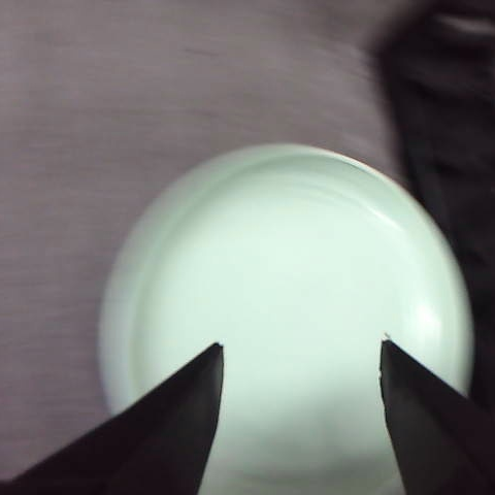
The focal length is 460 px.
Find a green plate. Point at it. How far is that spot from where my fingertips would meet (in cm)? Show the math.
Where the fingertips would meet: at (304, 357), depth ≈ 12.3 cm
Green plate: at (287, 255), depth ≈ 28.6 cm
Forward = object depth - fingertip depth = 28.6 - 12.3 = 16.3 cm
Right of the fingertips ≈ -1.0 cm
Down from the fingertips ≈ -2.4 cm
Straight-line distance = √(forward² + right² + down²) = √(16.3² + (-1.0)² + (-2.4)²) = 16.5 cm
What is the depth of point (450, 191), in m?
0.35
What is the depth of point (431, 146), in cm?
35.4
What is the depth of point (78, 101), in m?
0.26
